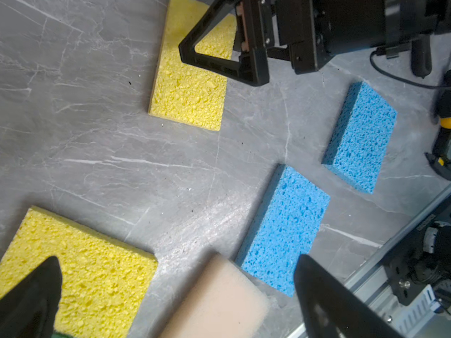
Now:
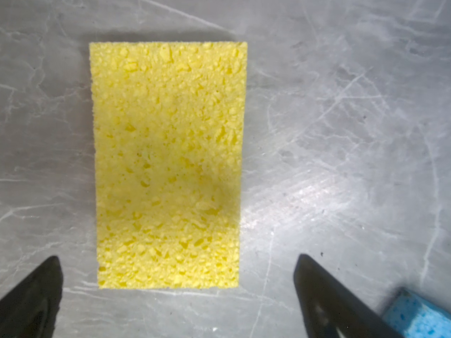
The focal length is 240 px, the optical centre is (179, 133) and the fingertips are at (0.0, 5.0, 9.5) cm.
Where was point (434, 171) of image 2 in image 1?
[285, 105]
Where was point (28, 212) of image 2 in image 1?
[80, 107]
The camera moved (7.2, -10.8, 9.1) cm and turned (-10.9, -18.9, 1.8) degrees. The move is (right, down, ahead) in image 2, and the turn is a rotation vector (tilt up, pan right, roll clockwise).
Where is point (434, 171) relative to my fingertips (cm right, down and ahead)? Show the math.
Match in image 1: (285, 105)
Lens distortion: small
With the camera's turn undone = (285, 105) rotated by (10.9, 18.9, -1.8) degrees = (408, 37)
Shift in y = 37 - 171 = -134 px
Pixels from centre = 37 - 133 = -96 px
Depth = (focal length × move down - pixels from centre × move ahead) / shift = (240 × (-10.8) - (-96) × 9.1) / (-134) = (-2592 - (-873.6)) / (-134) = -1718.4 / (-134) = 12.8 cm
Right of the camera = (x - centre x) × depth / focal length = (434 - 179) × 12.8 / 240 = 13.6 cm
Down from the camera = (y - centre y) × depth / focal length = (171 - 133) × 12.8 / 240 = 2.0 cm
From the fingertips = (right, down, depth) - fingertips = (13.6, 2.0, 12.8) - (0.0, 5.0, 9.5) = (13.6, -3.0, 3.3) cm
If I closed now, would that point be between the fingertips? no
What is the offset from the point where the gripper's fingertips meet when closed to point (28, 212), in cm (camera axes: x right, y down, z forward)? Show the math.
Match in image 1: (80, 107)
Lens distortion: small
With the camera's turn undone = (80, 107) rotated by (10.9, 18.9, -1.8) degrees = (161, 65)
Shift in y = 65 - 212 = -147 px
Pixels from centre = 65 - 133 = -68 px
Depth = (focal length × move down - pixels from centre × move ahead) / shift = (240 × (-10.8) - (-68) × 9.1) / (-147) = (-2592 - (-618.8)) / (-147) = -1973.2 / (-147) = 13.4 cm
Right of the camera ≈ -8.5 cm
Down from the camera ≈ 4.2 cm
From the fingertips = (right, down, depth) - fingertips = (-8.5, 4.2, 13.4) - (0.0, 5.0, 9.5) = (-8.5, -0.8, 3.9) cm
If I closed now, would that point be between the fingertips? no
